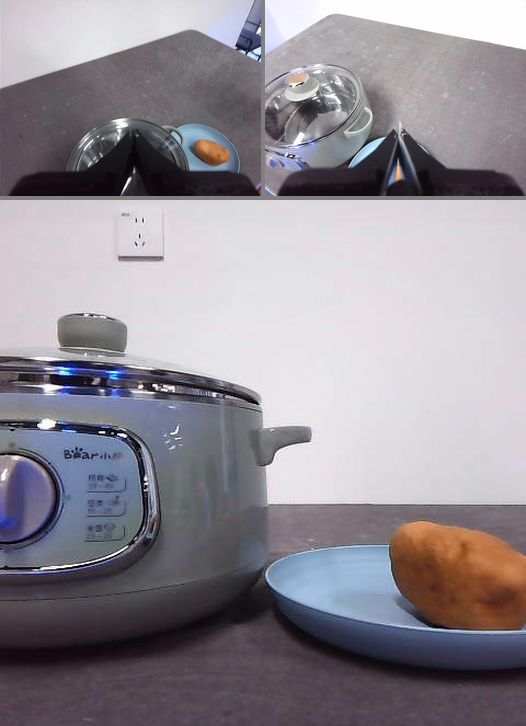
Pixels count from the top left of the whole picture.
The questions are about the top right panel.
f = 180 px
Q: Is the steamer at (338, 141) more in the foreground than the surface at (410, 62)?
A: yes
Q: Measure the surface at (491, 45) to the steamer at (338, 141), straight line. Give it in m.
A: 0.653 m
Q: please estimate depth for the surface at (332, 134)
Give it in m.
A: 0.360 m
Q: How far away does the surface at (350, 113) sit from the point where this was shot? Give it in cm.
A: 38.7 cm
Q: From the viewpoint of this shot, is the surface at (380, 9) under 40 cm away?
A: no
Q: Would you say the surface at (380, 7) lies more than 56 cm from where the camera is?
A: yes
